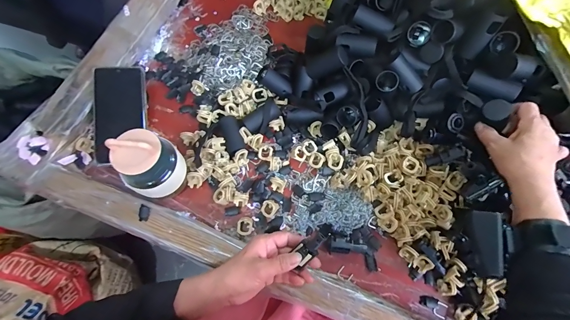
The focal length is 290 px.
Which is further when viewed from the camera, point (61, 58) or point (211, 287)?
point (61, 58)

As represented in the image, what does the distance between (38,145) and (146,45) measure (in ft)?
0.791

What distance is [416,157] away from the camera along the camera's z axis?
0.433 m

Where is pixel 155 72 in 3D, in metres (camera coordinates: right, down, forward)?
(-0.235, -0.158, 0.520)

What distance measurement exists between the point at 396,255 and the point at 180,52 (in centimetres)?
51.1

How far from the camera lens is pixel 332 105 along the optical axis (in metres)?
0.465

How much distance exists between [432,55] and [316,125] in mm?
194

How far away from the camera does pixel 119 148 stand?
1.138ft

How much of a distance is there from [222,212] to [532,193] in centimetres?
38.2

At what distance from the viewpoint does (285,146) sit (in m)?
0.475

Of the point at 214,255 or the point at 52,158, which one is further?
the point at 52,158

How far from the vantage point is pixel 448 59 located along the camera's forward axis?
0.401m

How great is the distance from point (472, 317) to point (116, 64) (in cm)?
66.1

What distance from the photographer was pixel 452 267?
399 millimetres

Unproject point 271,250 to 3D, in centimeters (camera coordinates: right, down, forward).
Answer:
(-1.7, 11.3, 35.7)

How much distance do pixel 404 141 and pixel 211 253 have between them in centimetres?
33.0

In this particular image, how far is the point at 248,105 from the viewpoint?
481 millimetres

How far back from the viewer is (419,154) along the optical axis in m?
0.430

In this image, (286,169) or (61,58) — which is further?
(61,58)

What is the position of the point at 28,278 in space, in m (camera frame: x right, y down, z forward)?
(-0.612, 0.282, 0.684)

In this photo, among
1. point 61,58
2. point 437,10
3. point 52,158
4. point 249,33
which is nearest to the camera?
point 437,10

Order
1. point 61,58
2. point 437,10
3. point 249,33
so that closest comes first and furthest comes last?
point 437,10
point 249,33
point 61,58

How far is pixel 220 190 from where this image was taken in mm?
436
